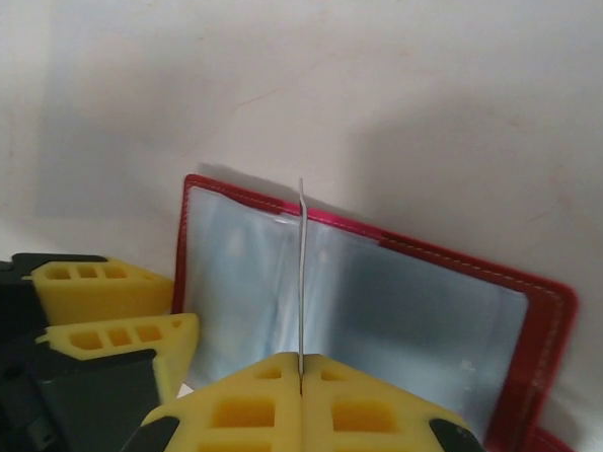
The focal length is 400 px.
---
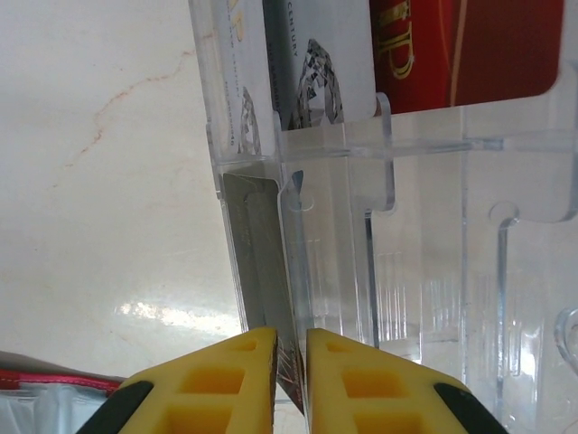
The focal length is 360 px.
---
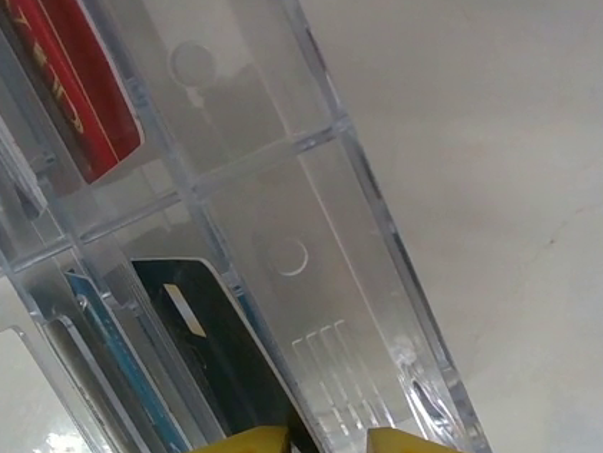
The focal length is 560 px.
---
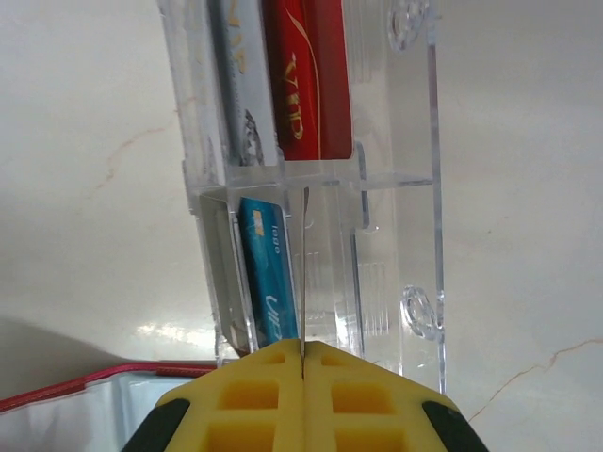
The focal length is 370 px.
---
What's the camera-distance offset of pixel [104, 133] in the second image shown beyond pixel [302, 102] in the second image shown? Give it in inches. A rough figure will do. around 2 in
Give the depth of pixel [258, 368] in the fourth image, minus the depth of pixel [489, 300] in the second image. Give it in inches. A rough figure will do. -4 in
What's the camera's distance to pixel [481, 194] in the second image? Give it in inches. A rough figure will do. around 6 in
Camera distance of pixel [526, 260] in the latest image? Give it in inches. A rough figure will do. around 8 in
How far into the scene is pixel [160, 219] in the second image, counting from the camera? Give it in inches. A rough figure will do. around 6 in
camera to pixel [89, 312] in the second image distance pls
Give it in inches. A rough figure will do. around 7 in
